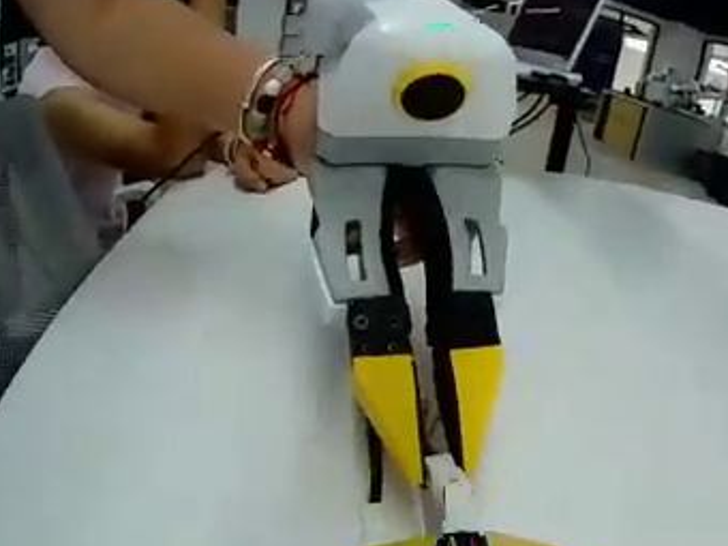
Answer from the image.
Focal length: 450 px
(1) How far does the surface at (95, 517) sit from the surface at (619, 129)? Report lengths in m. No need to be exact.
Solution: Around 5.17 m.
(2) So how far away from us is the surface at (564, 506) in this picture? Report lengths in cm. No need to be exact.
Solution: I'd estimate 16 cm.
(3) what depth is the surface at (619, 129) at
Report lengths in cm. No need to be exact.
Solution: Its depth is about 415 cm.
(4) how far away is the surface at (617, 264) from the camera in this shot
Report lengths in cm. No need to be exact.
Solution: I'd estimate 37 cm.
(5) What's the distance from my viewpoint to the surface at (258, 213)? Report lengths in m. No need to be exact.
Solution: Roughly 0.43 m.
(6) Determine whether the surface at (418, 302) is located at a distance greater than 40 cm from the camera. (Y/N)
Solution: N.
